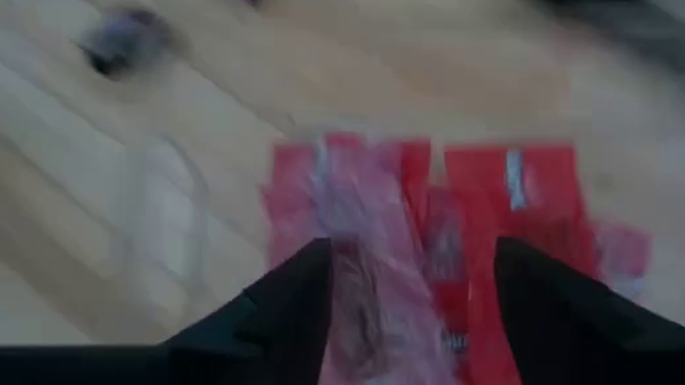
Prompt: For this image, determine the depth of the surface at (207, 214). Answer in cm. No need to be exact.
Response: 23

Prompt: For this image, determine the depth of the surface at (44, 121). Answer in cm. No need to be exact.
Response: 25

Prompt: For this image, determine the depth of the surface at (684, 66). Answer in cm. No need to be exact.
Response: 20

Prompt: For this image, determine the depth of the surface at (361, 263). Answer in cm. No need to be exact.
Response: 19

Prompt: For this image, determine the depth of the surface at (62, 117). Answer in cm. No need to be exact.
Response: 25

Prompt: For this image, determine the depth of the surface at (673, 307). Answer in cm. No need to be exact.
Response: 19

